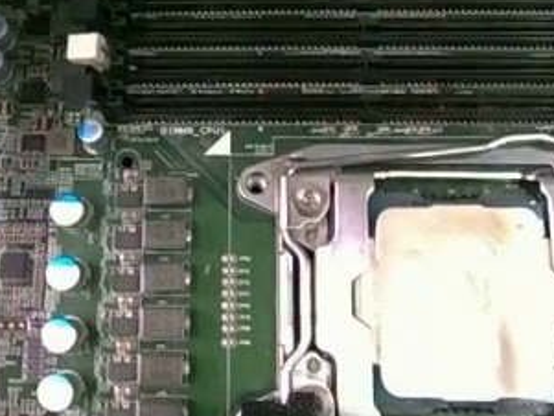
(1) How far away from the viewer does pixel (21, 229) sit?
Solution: 6.9 inches
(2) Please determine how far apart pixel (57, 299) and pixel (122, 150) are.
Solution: 1.5 inches
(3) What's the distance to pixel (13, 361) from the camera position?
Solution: 6.7 inches
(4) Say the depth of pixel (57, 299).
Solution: 6.8 inches
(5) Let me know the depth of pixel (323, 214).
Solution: 6.8 inches
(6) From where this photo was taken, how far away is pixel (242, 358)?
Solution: 6.8 inches
